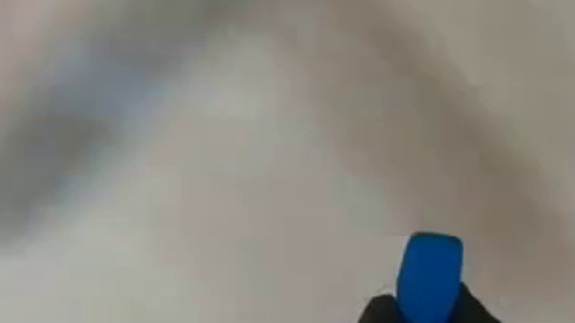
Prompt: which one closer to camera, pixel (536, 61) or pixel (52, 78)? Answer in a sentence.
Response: Pixel (536, 61) is nearer.

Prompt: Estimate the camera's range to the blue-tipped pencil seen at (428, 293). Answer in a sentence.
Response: The depth is 0.092 m.

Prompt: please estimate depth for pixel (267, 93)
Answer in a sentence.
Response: I'd say 0.123 m.

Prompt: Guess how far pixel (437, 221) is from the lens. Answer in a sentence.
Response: I'd say 0.121 m.

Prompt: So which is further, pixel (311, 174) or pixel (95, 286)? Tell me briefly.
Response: Pixel (95, 286).

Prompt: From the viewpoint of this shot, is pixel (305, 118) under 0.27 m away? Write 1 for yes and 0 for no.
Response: 1

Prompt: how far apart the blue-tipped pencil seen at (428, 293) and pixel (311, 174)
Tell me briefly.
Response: 0.041 m

